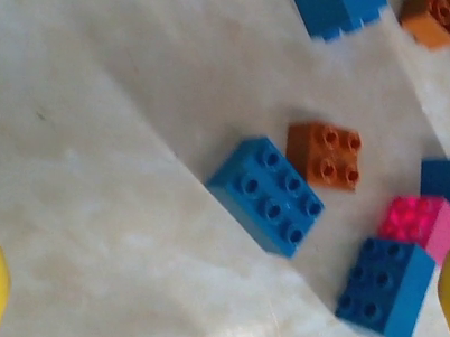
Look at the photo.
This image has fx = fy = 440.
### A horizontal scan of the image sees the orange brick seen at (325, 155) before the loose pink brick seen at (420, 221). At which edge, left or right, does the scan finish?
right

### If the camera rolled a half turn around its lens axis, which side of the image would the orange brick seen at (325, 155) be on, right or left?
left

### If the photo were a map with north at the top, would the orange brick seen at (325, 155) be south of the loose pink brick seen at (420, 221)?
no

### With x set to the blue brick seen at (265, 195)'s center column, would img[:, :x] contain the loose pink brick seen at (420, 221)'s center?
no

